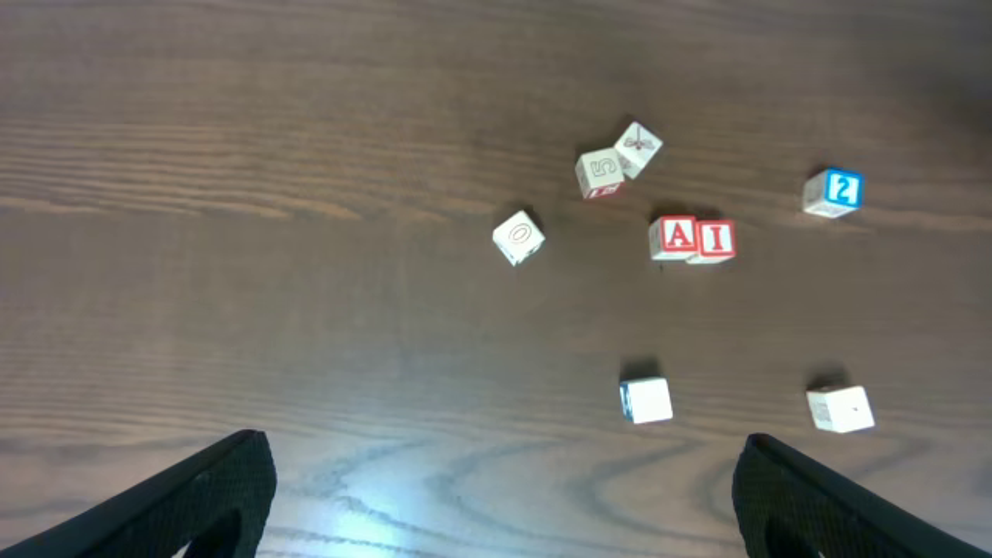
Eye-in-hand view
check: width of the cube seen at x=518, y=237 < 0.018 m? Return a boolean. False
